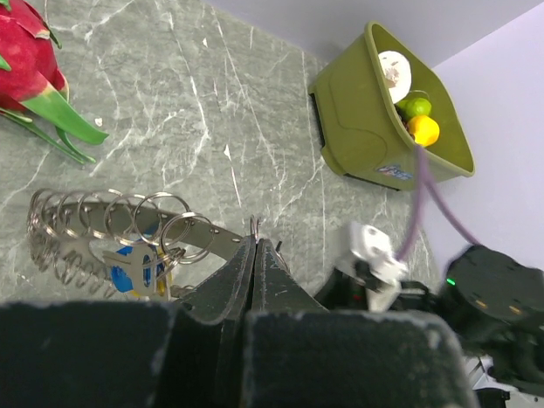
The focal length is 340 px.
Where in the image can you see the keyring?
[106, 221]

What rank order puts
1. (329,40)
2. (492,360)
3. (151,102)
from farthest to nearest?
(329,40), (151,102), (492,360)

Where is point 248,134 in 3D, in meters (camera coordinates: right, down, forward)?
(-0.037, -0.110, 0.544)

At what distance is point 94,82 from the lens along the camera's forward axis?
0.394m

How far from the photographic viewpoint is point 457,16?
29.43 inches

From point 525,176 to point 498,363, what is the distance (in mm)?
647

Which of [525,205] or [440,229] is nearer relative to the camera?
[525,205]

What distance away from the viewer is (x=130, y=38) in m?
0.450

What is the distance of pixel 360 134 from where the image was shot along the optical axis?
596 mm

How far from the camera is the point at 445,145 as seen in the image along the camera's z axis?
82.9 cm

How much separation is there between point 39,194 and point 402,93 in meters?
0.619

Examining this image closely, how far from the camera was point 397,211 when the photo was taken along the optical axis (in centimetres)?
81.4

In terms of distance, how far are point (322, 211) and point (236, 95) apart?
0.247m

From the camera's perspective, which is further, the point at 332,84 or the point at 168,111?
the point at 332,84

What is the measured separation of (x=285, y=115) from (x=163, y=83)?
0.242m

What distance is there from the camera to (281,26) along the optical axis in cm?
68.5

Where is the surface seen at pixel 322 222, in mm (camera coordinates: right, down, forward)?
(88, 32, 598)

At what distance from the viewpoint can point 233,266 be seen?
0.107 m
